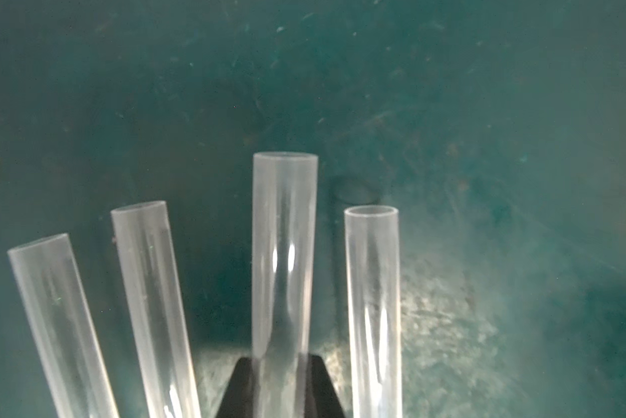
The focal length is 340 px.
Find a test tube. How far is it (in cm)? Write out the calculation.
Pixel: (280, 321)
Endpoints: (252, 326), (309, 328)
Apparent size = √((309 - 252)² + (328 - 326)²) = 57 px
Real size ≈ 1.8 cm
Depth = focal length · real size / apparent size = 340 · 1.8 / 57 = 10.7 cm
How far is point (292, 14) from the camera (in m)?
0.098
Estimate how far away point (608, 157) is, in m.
0.102
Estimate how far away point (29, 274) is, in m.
0.105
